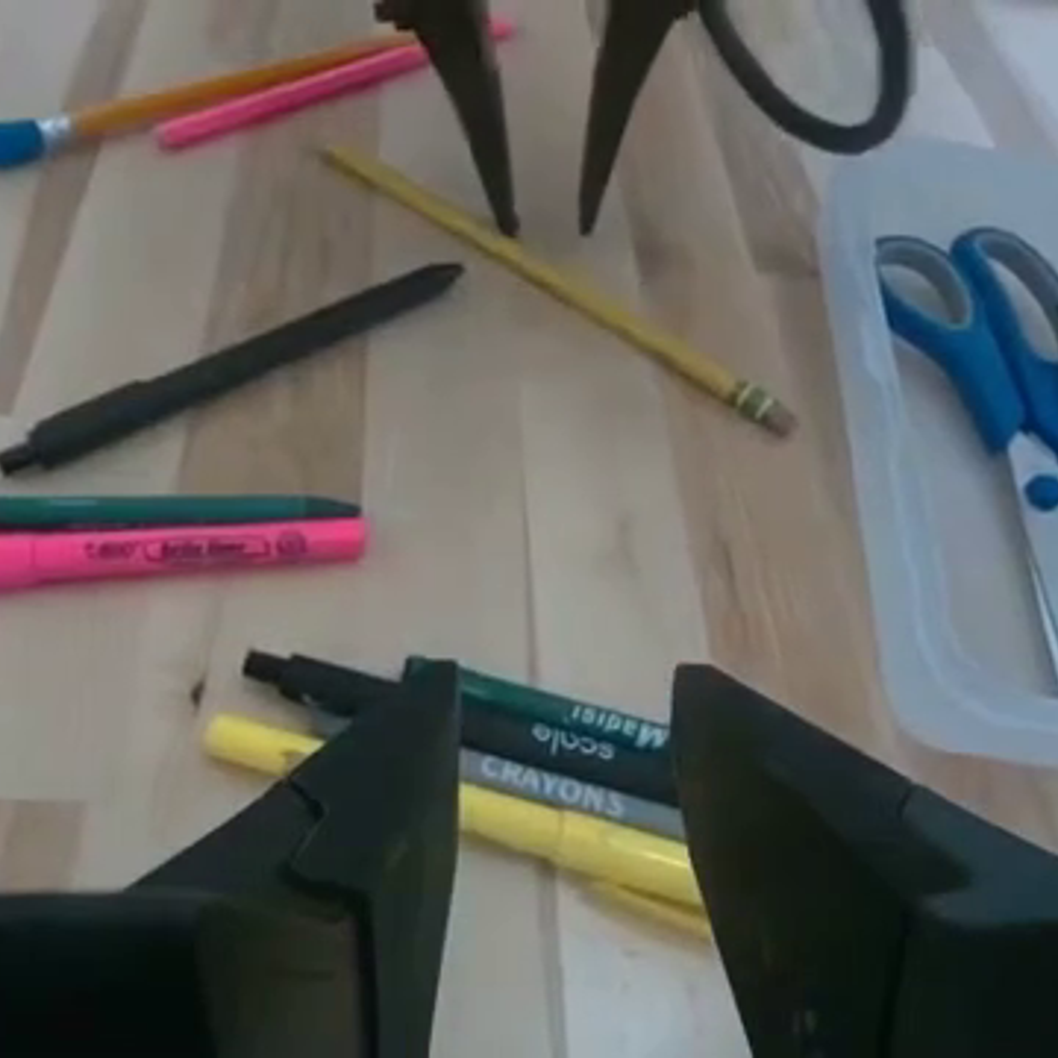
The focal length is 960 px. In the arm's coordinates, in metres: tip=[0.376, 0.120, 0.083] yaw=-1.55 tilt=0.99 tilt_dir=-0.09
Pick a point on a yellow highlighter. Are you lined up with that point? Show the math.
Yellow highlighter: at (603, 850)
Spot straight below the gripper: (449, 917)
Gap right in the image: about 0.030 m
Gap up in the image: about 0.012 m
Image right, in the arm's axes = (cos(yaw), sin(yaw)) = (cos(-1.55), sin(-1.55)) = (0.021, -1.000)
Image up, in the arm's axes = (-sin(yaw), cos(yaw)) = (1.000, 0.021)
Move = gap right * image right + gap up * image up = 0.030 * (0.021, -1.000) + 0.012 * (1.000, 0.021) = (0.013, -0.030) m
New position = tip + move = (0.376, 0.120) + (0.013, -0.030) = (0.389, 0.090) m
Length of the move = sqrt(0.013^2 + (-0.030)^2) = 0.033 m
Lined up (within 0.02 m)? 0.033 >= 0.02, so no
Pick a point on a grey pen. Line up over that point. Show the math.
Grey pen: at (492, 774)
Spot straight below the gripper: (449, 917)
Gap right in the image: about 0.008 m
Gap up in the image: about 0.028 m
Image right, in the arm's axes = (cos(yaw), sin(yaw)) = (cos(-1.55), sin(-1.55)) = (0.021, -1.000)
Image up, in the arm's axes = (-sin(yaw), cos(yaw)) = (1.000, 0.021)
Move = gap right * image right + gap up * image up = 0.008 * (0.021, -1.000) + 0.028 * (1.000, 0.021) = (0.028, -0.007) m
New position = tip + move = (0.376, 0.120) + (0.028, -0.007) = (0.404, 0.113) m
Length of the move = sqrt(0.028^2 + (-0.007)^2) = 0.029 m
Already lined up (within 0.02 m)? 0.029 >= 0.02, so no
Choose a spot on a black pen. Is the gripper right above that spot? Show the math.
Black pen: at (127, 409)
Spot straight below the gripper: (449, 917)
Gap right in the image: about -0.086 m
Gap up in the image: about 0.118 m
Image right, in the arm's axes = (cos(yaw), sin(yaw)) = (cos(-1.55), sin(-1.55)) = (0.021, -1.000)
Image up, in the arm's axes = (-sin(yaw), cos(yaw)) = (1.000, 0.021)
Move = gap right * image right + gap up * image up = -0.086 * (0.021, -1.000) + 0.118 * (1.000, 0.021) = (0.116, 0.088) m
New position = tip + move = (0.376, 0.120) + (0.116, 0.088) = (0.492, 0.208) m
Length of the move = sqrt(0.116^2 + 0.088^2) = 0.146 m
Lined up (within 0.02 m)? 0.146 >= 0.02, so no
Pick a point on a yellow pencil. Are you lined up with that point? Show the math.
Yellow pencil: at (648, 339)
Spot straight below the gripper: (449, 917)
Gap right in the image: about 0.057 m
Gap up in the image: about 0.171 m
Image right, in the arm's axes = (cos(yaw), sin(yaw)) = (cos(-1.55), sin(-1.55)) = (0.021, -1.000)
Image up, in the arm's axes = (-sin(yaw), cos(yaw)) = (1.000, 0.021)
Move = gap right * image right + gap up * image up = 0.057 * (0.021, -1.000) + 0.171 * (1.000, 0.021) = (0.172, -0.053) m
New position = tip + move = (0.376, 0.120) + (0.172, -0.053) = (0.548, 0.067) m
Length of the move = sqrt(0.172^2 + (-0.053)^2) = 0.180 m
Lined up (within 0.02 m)? 0.180 >= 0.02, so no
